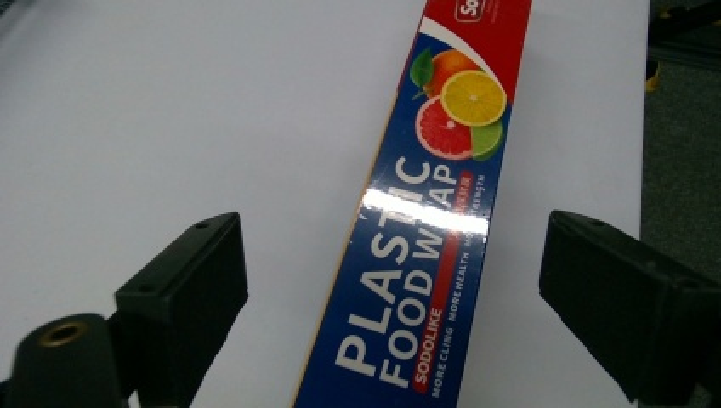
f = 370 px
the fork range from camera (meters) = Fork not found.
long red-and-blue plastic-wrap box position in the image = (x=425, y=221)
nearest pick (pixel (x=568, y=130), pixel (x=519, y=315)) = pixel (x=519, y=315)
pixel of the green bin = Green bin not visible.
pixel (x=317, y=107) depth from viewpoint (meters) = 0.240
